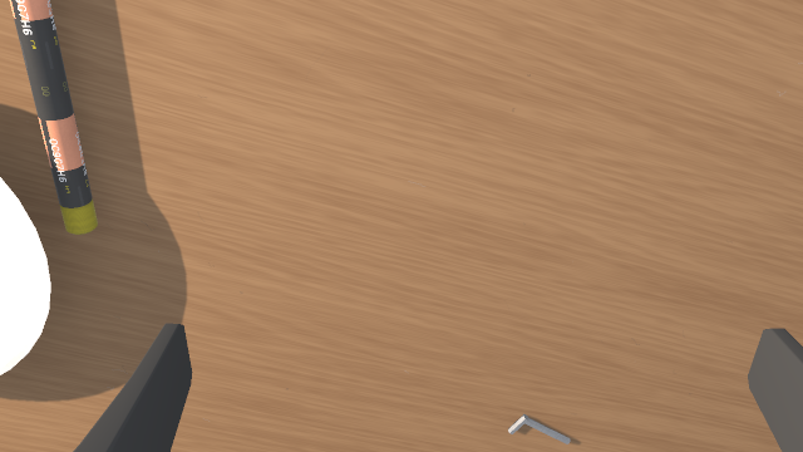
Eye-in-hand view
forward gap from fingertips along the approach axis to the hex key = 18 cm
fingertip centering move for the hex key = right 6 cm, down 20 cm
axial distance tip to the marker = 16 cm
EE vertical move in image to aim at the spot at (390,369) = down
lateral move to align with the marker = left 14 cm
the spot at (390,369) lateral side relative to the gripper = left
